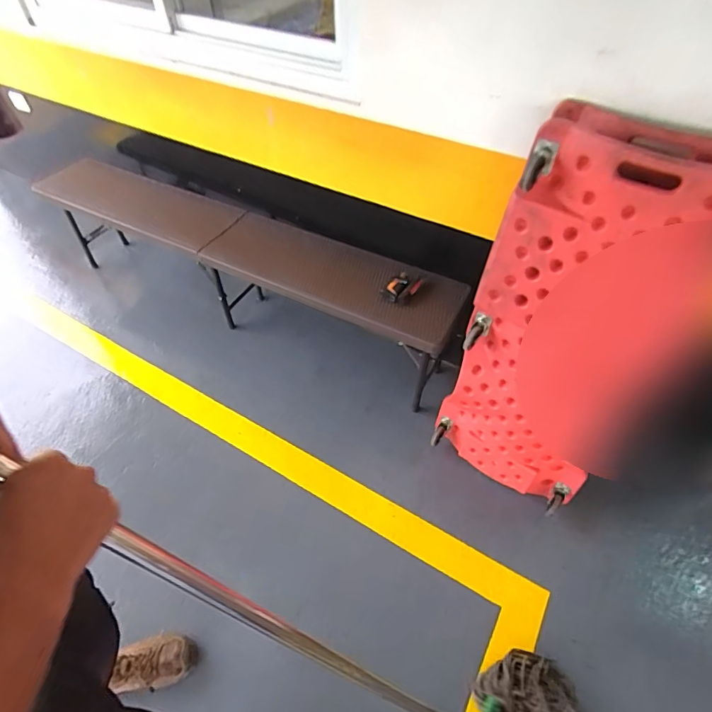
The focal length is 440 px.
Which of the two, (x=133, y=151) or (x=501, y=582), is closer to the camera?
(x=501, y=582)

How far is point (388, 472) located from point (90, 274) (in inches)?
68.41

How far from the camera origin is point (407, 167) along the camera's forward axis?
130.2 cm

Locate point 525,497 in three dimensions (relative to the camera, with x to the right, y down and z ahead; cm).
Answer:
(54.9, 46.0, 144.2)

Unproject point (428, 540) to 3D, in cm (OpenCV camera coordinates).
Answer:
(22.2, 56.3, 135.9)

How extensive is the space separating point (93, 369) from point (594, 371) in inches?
71.69

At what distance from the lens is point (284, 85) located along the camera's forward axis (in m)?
1.367

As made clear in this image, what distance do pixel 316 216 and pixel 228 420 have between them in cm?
80.1

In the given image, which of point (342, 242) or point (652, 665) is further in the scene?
point (342, 242)

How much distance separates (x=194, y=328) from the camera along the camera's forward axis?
1.987 meters

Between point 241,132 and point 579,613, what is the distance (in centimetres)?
182.5

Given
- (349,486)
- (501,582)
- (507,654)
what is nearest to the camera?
(507,654)

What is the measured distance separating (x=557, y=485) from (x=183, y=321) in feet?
5.414

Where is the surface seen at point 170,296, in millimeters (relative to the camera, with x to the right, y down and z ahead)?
(-867, -276, 2076)

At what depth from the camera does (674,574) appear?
4.407 feet

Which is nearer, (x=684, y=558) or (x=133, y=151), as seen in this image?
(x=684, y=558)

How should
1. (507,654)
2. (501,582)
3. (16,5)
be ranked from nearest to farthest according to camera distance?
(507,654), (501,582), (16,5)

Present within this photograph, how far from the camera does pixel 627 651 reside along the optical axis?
120.1 cm

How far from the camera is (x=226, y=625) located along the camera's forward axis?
4.123 feet

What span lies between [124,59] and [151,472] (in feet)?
4.757

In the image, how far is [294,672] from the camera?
3.834 feet

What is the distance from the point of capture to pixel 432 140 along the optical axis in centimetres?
120.6

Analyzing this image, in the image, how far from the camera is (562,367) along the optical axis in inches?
47.61
